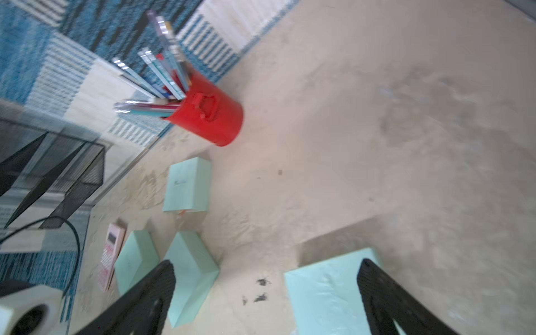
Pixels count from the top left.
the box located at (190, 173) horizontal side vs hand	Left
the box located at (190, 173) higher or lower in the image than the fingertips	Higher
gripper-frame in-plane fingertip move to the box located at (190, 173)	Left 0.143 metres, then down 0.085 metres
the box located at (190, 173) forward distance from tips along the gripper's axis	0.254 metres
